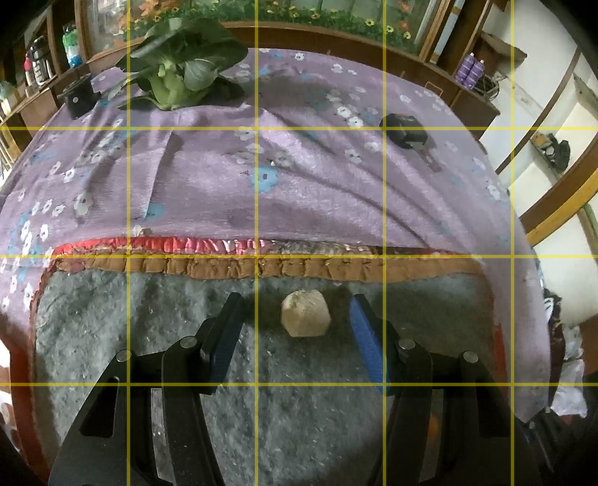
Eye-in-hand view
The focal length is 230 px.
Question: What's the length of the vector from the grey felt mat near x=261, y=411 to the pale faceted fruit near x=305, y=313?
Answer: roughly 6.2 centimeters

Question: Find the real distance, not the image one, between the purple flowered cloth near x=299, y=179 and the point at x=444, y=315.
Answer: roughly 15.3 centimeters

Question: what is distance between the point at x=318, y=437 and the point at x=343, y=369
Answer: roughly 4.6 centimeters

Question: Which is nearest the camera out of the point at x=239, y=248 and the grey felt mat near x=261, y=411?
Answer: the grey felt mat near x=261, y=411

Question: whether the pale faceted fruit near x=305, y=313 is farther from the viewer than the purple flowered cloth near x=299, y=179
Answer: no

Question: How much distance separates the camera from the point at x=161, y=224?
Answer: roughly 14.0 centimeters

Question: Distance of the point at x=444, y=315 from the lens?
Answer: roughly 13.9 centimeters

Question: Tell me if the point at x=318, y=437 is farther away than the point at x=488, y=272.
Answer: no

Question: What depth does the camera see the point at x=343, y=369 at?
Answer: roughly 11.7 centimeters

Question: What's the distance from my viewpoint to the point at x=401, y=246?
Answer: roughly 16.0 centimeters

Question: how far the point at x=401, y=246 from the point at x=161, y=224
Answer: roughly 17.4 centimeters

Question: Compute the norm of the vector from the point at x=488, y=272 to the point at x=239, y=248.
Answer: roughly 23.3 centimeters

